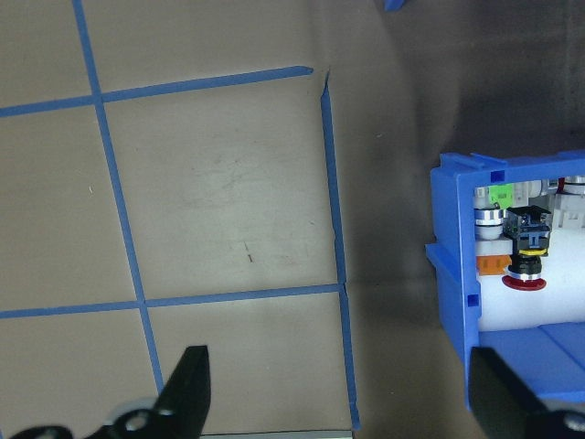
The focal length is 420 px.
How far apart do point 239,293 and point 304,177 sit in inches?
6.23

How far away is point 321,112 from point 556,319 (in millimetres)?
334

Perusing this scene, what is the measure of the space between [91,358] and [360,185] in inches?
15.79

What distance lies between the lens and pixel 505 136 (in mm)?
435

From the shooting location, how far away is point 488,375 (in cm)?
12.4

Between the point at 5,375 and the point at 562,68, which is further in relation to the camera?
the point at 5,375

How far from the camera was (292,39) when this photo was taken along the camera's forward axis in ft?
1.41

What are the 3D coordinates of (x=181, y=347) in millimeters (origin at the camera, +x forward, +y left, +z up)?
(524, 142, -157)

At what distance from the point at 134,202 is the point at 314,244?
0.692ft

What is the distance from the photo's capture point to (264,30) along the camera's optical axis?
1.406 ft

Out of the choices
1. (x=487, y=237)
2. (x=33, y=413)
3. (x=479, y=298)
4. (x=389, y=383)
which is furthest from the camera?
(x=33, y=413)

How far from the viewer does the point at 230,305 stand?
1.656ft

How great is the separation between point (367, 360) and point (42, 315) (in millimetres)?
408

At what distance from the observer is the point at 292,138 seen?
45.2cm

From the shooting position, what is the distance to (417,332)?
49.5cm

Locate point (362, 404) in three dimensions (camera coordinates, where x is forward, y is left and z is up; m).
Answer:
(0.523, -0.082, -0.229)

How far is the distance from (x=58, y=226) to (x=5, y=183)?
0.08m

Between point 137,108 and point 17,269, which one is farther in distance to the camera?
point 17,269

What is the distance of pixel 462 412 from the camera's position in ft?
1.69

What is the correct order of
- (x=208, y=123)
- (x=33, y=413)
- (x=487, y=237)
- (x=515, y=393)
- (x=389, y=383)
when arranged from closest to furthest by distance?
(x=515, y=393) < (x=487, y=237) < (x=208, y=123) < (x=389, y=383) < (x=33, y=413)

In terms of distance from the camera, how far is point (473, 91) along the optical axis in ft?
1.40

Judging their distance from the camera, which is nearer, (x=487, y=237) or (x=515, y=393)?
(x=515, y=393)

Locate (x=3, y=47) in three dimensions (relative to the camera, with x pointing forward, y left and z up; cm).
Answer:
(45.2, 31.5, 18.6)
